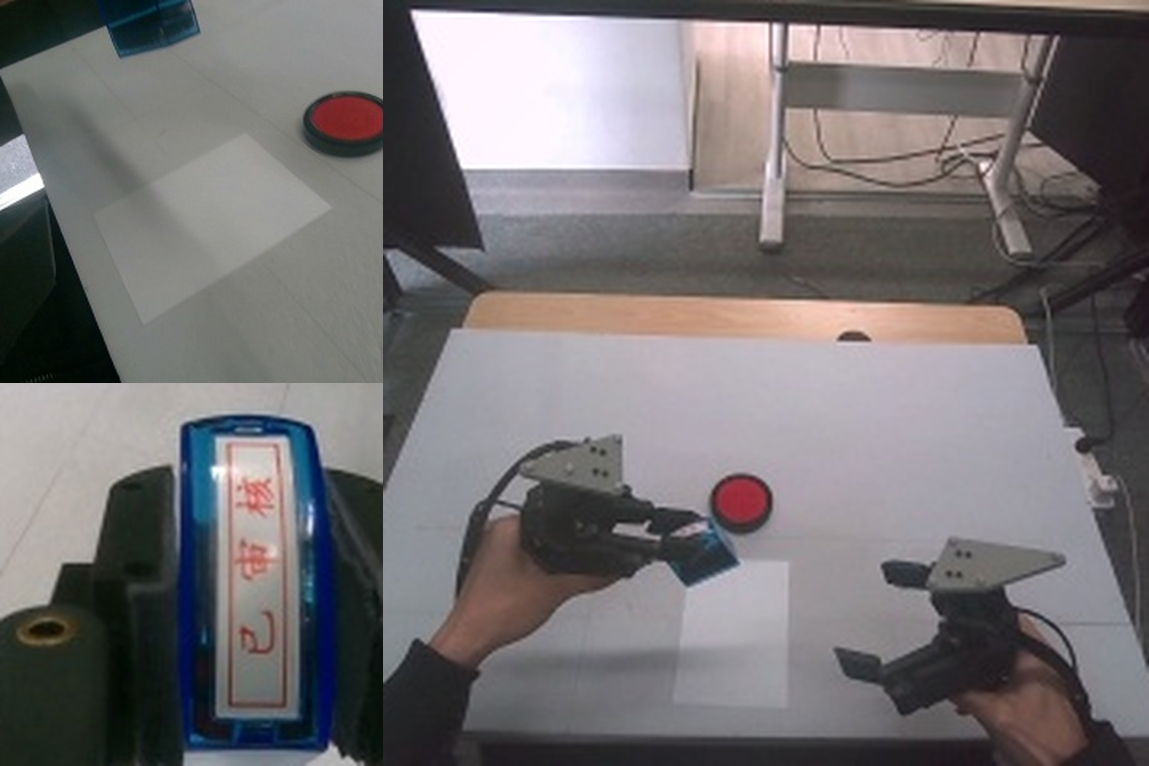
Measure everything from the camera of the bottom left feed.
distance from the stamp at (x=255, y=596) to point (x=146, y=706) is roughly 1 inch
The stamp at (x=255, y=596) lies at roughly 4 inches from the camera.
Measured from the camera, point (x=368, y=507) is 4 inches away.
From the camera's viewpoint, the closer of point (x=146, y=706) and point (x=117, y=419) is point (x=146, y=706).
From the lens, point (x=336, y=670) is about 4 inches away.
Between point (x=159, y=680) and point (x=336, y=670), the distance is 1 inch.
Between point (x=117, y=635) and point (x=117, y=419), the distance is 11 inches.
